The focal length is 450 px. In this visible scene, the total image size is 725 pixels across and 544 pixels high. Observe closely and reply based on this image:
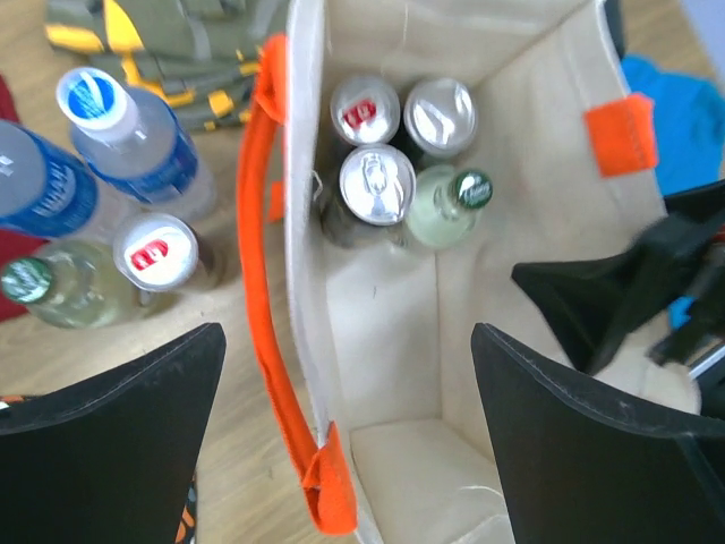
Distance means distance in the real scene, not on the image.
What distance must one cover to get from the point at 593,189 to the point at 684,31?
0.449 metres

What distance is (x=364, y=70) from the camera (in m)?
0.314

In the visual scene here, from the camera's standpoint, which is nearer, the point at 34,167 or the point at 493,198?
the point at 34,167

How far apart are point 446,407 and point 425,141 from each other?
0.862 ft

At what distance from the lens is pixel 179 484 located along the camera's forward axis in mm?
115

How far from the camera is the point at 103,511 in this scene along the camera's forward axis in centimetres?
8.3

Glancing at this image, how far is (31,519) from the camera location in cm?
6.7

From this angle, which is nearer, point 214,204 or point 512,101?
point 512,101

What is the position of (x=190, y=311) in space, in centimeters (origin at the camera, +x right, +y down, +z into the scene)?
(-16.7, 3.2, 42.2)

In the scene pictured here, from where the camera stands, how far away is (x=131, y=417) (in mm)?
92

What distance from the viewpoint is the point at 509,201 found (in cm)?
34.4

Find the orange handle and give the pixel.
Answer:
[262, 285]

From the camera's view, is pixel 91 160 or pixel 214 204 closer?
pixel 91 160

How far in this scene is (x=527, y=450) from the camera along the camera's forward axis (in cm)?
10.1

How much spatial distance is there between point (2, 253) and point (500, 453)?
0.440 m

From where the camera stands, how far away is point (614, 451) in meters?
0.065

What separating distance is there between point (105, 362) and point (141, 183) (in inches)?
8.50

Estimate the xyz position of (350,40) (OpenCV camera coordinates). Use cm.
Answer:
(-0.9, -14.6, 27.2)

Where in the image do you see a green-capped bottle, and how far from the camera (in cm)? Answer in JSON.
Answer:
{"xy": [448, 204], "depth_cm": 30.7}
